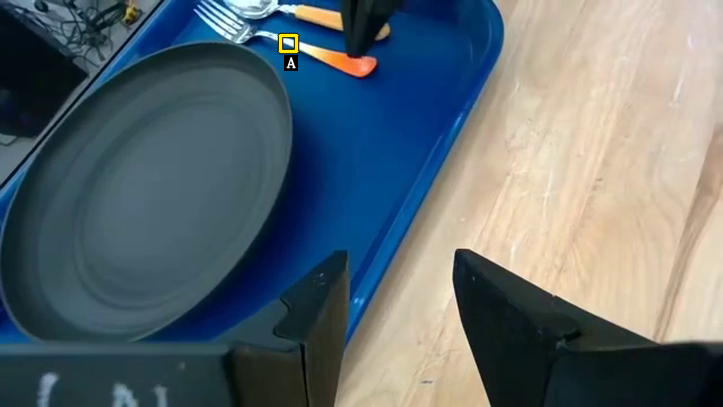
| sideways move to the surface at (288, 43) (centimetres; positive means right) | -8.1 |
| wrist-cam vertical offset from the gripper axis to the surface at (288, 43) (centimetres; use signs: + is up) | +8.3 |
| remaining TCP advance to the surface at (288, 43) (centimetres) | 26.9 |
